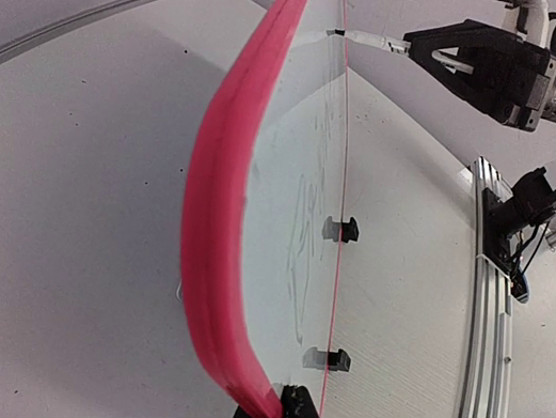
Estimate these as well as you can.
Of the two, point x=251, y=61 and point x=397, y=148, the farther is point x=397, y=148.
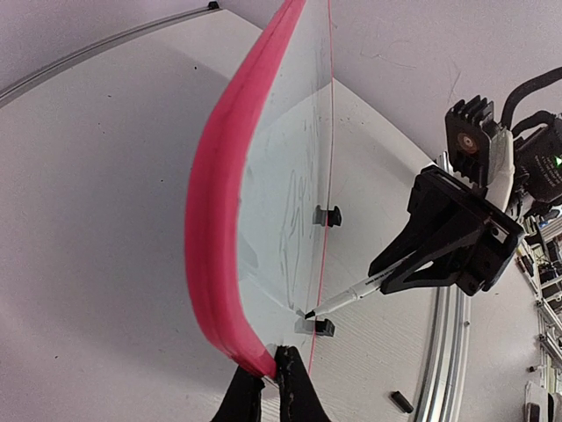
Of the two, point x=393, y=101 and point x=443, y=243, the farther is point x=393, y=101.
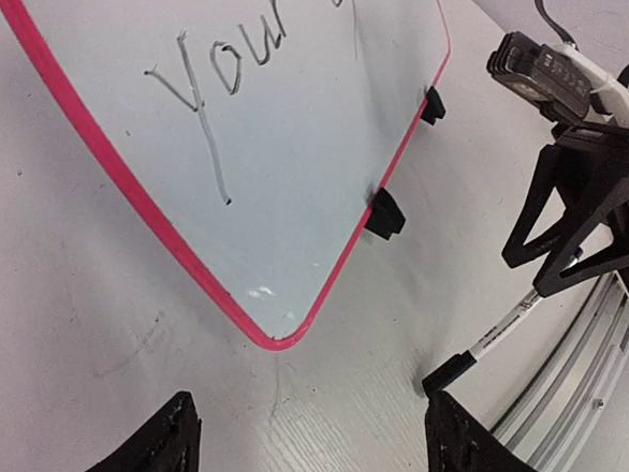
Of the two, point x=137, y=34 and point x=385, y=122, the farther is point x=385, y=122.
